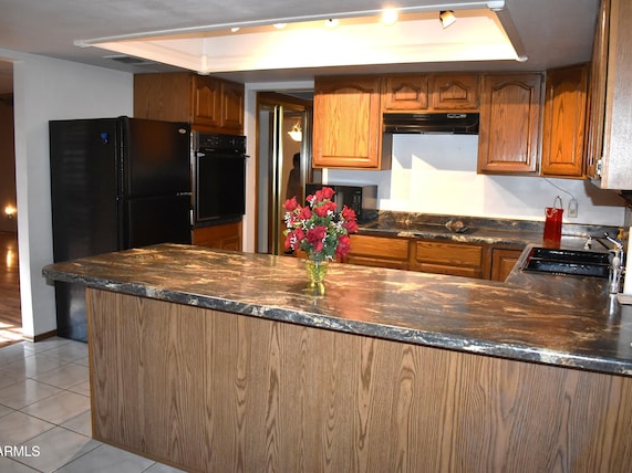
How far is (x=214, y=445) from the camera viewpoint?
2.49 metres

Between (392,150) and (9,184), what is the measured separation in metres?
7.26

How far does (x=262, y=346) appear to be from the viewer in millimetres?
2331

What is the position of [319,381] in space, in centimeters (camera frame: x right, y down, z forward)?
(1, 59, 223)

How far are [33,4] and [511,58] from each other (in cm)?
288

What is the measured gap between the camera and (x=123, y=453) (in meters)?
2.71

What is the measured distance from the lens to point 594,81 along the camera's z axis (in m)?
2.66

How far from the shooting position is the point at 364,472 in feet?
7.18

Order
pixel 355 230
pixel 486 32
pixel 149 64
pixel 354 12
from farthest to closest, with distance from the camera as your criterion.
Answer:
pixel 149 64
pixel 486 32
pixel 354 12
pixel 355 230

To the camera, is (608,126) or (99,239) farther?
(99,239)

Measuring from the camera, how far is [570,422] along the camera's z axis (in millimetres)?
1867

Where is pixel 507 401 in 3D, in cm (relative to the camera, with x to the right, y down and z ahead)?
(67, 58, 194)

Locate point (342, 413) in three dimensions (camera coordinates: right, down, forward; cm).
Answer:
(11, 71, 220)

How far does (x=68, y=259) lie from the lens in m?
4.42

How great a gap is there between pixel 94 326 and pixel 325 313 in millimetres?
1399

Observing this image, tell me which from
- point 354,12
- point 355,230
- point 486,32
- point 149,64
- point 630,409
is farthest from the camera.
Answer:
point 149,64

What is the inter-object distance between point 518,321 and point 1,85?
784 centimetres

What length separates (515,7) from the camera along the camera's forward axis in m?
2.52

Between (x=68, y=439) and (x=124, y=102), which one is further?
(x=124, y=102)

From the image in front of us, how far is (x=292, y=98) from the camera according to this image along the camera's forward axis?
6.38 m

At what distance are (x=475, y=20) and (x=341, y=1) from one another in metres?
1.49

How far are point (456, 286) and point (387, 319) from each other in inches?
25.5

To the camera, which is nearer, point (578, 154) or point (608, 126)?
point (608, 126)
